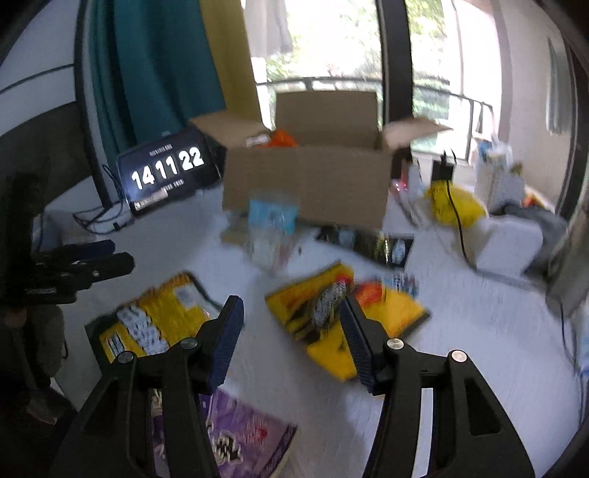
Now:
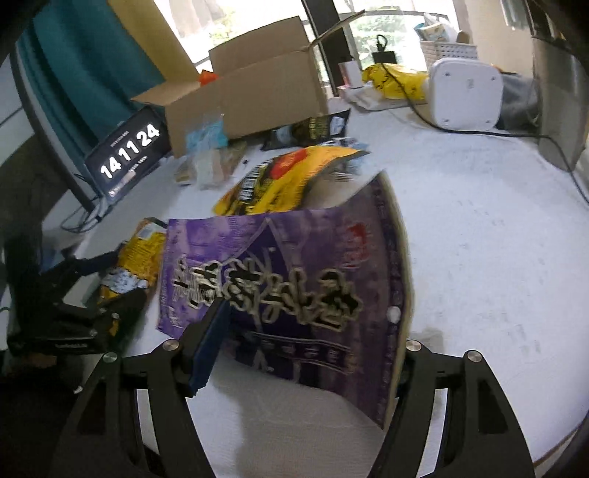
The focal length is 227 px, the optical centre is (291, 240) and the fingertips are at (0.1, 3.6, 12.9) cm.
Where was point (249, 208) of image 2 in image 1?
[319, 339]
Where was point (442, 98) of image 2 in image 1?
[490, 249]
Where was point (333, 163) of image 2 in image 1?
[406, 326]
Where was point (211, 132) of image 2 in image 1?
[283, 216]
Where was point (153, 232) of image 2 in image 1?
[195, 304]
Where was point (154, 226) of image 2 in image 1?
[196, 294]
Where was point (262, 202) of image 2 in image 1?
[330, 339]
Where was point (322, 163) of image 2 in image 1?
[401, 324]
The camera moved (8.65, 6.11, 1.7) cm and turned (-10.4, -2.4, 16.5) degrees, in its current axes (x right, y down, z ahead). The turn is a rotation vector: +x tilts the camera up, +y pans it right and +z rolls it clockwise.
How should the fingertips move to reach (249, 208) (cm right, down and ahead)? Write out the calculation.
In image 1: (319, 339)
Lens distortion: small
With the camera's turn undone = (319, 339) rotated by (10.4, 2.4, -16.5) degrees = (347, 282)
Disparity in x = 347 - 249 = 98 px
Pixels from centre = 347 - 291 = 56 px
Depth = (focal length * move right - pixels from centre * move ahead) / disparity = (227 * 8.65 - 56 * 1.7) / 98 = (1963.55 - 95.2) / 98 = 1868.35 / 98 = 19.1 cm
Right of the camera = (x - centre x) * depth / focal length = (249 - 291) * 19.1 / 227 = -3.5 cm
Down from the camera = (y - centre y) * depth / focal length = (208 - 240) * 19.1 / 227 = -2.7 cm
Offset = (right, down, depth) - fingertips = (-3.5, -2.7, 19.1) - (0.1, 3.6, 12.9) = (-3.6, -6.3, 6.2) cm
Between the fingers? no
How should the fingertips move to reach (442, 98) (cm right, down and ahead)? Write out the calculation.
In image 1: (490, 249)
Lens distortion: too large to triangulate
Estimated depth ~ 17.6 cm
Right of the camera ~ 17.2 cm
Down from the camera ~ -16.1 cm
Offset = (right, down, depth) - fingertips = (17.2, -16.1, 17.6) - (0.1, 3.6, 12.9) = (17.1, -19.7, 4.7) cm
Between the fingers? no
